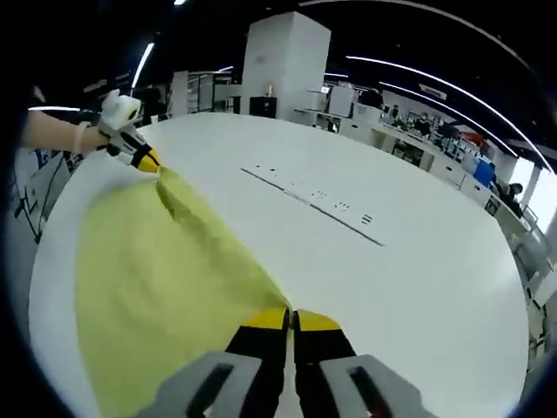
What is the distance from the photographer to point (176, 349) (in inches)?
3.56

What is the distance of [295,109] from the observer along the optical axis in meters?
2.274

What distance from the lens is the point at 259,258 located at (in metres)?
0.181

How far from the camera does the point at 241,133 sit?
60.7 cm

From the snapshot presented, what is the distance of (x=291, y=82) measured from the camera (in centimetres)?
210.4

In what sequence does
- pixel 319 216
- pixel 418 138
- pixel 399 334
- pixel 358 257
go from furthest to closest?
1. pixel 418 138
2. pixel 319 216
3. pixel 358 257
4. pixel 399 334

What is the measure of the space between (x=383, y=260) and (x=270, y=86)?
9.198ft

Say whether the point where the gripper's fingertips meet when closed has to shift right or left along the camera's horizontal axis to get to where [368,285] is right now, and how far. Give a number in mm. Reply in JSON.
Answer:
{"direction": "right", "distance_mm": 70}

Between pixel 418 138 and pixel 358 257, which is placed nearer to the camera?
pixel 358 257

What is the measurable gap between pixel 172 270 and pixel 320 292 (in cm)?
13.9

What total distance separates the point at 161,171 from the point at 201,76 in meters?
6.185

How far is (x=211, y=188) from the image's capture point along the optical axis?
0.917 ft

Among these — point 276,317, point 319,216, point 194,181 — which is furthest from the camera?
point 194,181

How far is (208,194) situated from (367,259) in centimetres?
24.0

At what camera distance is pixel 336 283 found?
165mm

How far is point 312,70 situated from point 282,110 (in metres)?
0.959

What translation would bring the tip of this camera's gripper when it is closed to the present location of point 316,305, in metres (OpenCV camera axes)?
(0.013, 0.015, 0.018)

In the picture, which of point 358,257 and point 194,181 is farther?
point 194,181

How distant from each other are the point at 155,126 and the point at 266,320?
4.667 ft

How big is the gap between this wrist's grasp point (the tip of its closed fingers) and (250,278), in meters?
0.047

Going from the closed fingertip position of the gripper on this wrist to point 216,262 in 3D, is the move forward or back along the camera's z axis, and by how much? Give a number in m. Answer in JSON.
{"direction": "forward", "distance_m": 0.028}

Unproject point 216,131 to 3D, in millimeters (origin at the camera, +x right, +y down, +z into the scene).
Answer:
(-286, -363, 631)

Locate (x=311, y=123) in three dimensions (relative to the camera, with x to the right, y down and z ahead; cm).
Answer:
(38.2, -163.5, 269.2)

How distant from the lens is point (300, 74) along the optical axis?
2105 mm

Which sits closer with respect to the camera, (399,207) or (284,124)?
(399,207)

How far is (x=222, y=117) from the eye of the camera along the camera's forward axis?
3.339 feet

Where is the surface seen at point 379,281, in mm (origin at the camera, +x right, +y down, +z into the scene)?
(95, 61, 169)
